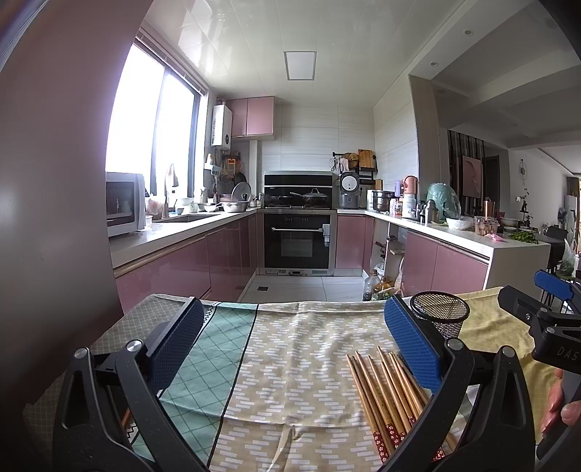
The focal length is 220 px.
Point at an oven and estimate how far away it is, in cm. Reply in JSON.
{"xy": [297, 243], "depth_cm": 255.5}
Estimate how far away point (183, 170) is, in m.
2.133
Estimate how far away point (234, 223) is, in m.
1.785
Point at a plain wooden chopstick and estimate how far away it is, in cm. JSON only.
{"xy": [360, 390], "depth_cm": 21.6}
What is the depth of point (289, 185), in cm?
283.8
